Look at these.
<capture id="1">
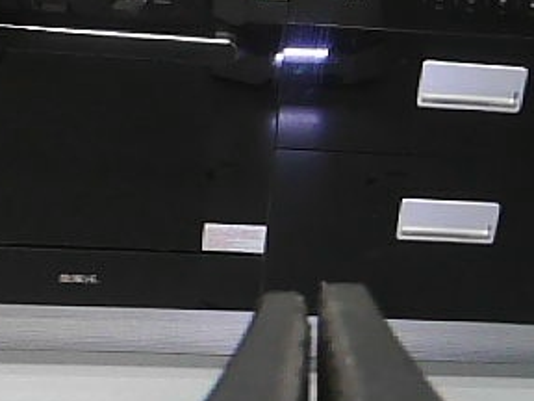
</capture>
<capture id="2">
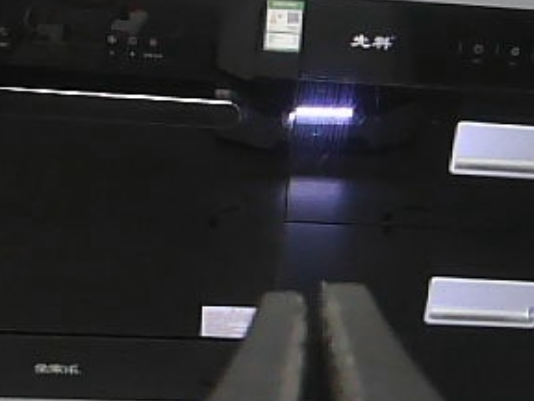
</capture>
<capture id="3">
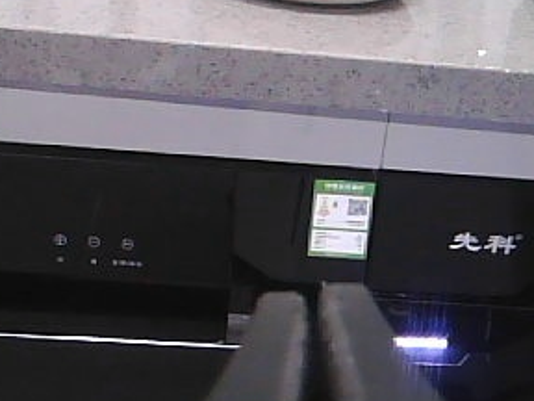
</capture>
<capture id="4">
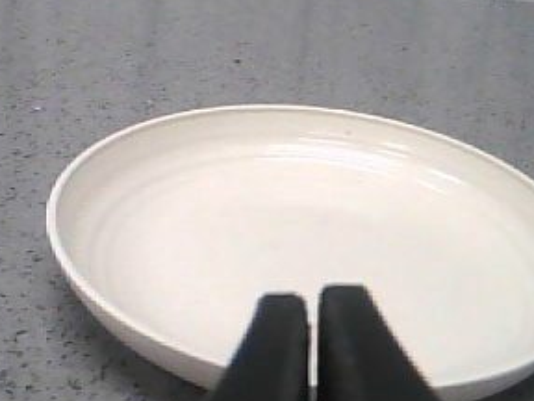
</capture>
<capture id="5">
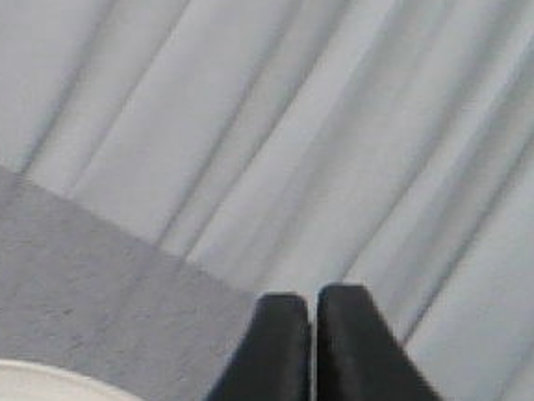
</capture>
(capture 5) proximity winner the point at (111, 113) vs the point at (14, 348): The point at (14, 348).
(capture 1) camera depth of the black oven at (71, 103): 1.36m.
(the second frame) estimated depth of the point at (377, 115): 1.16m.
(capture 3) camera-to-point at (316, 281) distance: 0.71m.
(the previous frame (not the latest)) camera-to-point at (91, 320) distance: 0.32m.
